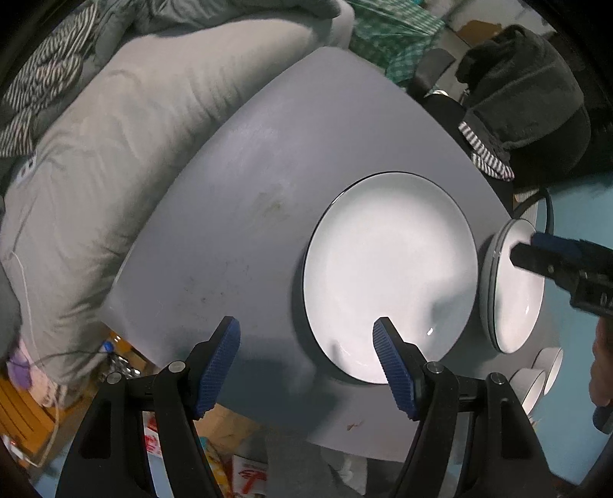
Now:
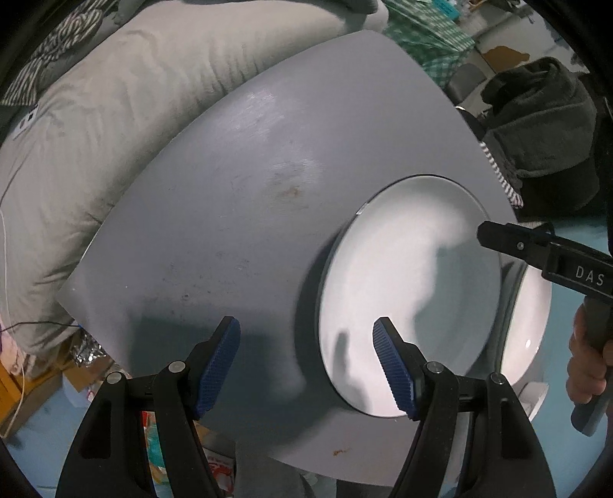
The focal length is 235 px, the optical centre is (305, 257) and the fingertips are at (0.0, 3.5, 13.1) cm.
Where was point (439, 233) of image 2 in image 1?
[410, 221]
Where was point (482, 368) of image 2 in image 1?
[476, 335]
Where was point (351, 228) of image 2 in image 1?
[319, 228]
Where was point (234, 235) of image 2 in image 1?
[235, 247]
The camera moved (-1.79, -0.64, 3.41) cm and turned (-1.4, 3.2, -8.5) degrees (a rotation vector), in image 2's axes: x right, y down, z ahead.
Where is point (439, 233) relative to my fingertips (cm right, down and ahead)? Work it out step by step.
In image 1: (410, 221)
Lens distortion: too large to triangulate
Depth: about 15.0 cm
Right of the camera: about 9.7 cm
Down from the camera: about -1.7 cm
Offset = (right, down, depth) - fingertips = (9.7, -1.7, 15.0) - (0.0, 3.5, 13.1) = (9.7, -5.2, 1.9) cm
Would closing now pinch that exact spot? no
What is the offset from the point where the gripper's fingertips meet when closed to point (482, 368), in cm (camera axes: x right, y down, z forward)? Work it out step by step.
In image 1: (476, 335)
Lens distortion: too large to triangulate
Depth: about 17.8 cm
Right of the camera: about 18.9 cm
Down from the camera: about 11.9 cm
Offset = (right, down, depth) - fingertips = (18.9, 11.9, 17.8) - (0.0, 3.5, 13.1) = (18.9, 8.4, 4.7) cm
Would closing now pinch that exact spot? no
